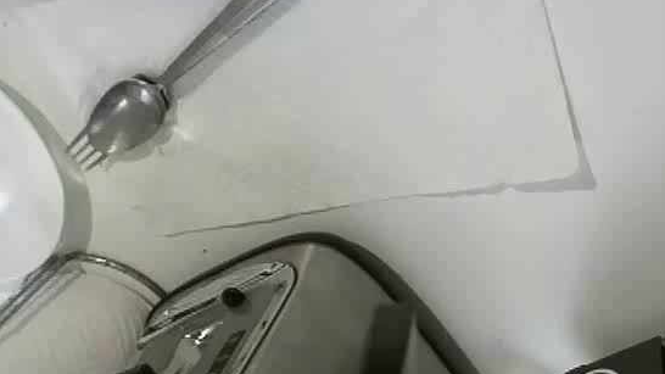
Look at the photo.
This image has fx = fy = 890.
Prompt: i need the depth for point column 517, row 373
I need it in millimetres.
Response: about 558 millimetres

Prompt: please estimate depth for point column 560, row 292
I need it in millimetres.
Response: about 514 millimetres

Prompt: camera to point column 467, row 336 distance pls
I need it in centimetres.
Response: about 55.5 centimetres

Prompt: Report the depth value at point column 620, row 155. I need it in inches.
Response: about 18.0 inches

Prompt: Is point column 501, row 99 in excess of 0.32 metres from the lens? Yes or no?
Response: yes

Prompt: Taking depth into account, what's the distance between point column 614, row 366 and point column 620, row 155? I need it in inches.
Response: about 5.1 inches

